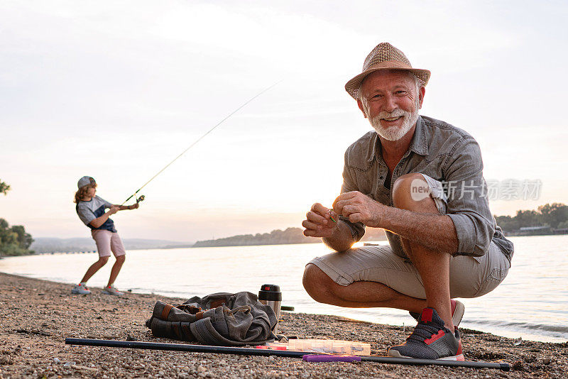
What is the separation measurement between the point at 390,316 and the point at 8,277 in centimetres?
1128

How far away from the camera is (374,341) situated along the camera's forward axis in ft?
12.2

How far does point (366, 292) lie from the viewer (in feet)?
11.2

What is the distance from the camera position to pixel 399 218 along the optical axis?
8.84 feet

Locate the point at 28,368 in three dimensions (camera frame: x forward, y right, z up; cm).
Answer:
(218, -113, -79)

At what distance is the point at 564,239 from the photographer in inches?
1319

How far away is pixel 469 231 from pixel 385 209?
0.47m

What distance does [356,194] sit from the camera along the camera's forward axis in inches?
107

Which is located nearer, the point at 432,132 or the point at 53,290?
the point at 432,132

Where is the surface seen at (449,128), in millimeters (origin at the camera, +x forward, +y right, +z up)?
(3156, 1063, 389)

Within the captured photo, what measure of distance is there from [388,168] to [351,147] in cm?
39

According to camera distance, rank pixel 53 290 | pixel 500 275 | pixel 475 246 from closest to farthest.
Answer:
pixel 475 246
pixel 500 275
pixel 53 290

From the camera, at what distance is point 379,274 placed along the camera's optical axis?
3369 millimetres

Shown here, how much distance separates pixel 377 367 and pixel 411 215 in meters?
0.82

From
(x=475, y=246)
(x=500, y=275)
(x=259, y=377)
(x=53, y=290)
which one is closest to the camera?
(x=259, y=377)

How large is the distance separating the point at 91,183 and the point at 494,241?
247 inches

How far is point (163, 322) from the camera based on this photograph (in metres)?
3.29

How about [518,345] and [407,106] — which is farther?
[518,345]

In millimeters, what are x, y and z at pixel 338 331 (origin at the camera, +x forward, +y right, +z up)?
(4441, 490, -1278)

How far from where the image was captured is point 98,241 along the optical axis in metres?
7.86

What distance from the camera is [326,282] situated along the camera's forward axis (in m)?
3.38

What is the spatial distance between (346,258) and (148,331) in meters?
1.59

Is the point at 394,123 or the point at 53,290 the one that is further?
the point at 53,290
